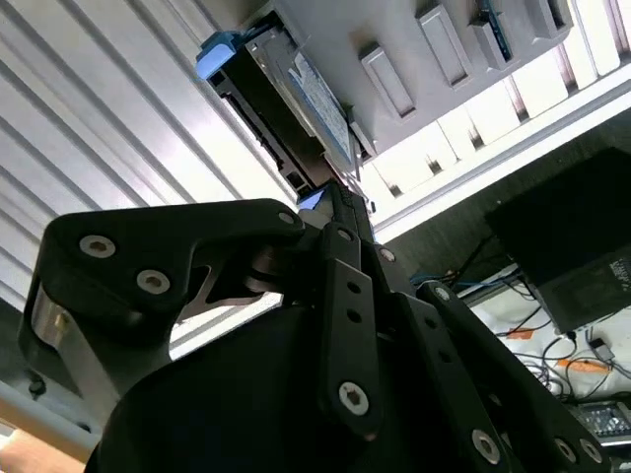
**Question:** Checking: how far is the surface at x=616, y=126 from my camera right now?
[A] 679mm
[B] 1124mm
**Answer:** [B] 1124mm

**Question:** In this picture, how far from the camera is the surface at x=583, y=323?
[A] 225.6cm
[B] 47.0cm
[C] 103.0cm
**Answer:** [C] 103.0cm

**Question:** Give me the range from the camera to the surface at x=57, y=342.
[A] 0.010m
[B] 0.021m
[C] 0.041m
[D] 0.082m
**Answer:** [D] 0.082m

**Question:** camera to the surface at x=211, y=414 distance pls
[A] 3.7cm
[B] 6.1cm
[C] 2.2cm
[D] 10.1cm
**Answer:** [B] 6.1cm

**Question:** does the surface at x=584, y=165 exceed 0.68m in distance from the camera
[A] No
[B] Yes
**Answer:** [B] Yes

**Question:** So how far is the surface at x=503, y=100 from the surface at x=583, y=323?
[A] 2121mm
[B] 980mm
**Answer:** [B] 980mm

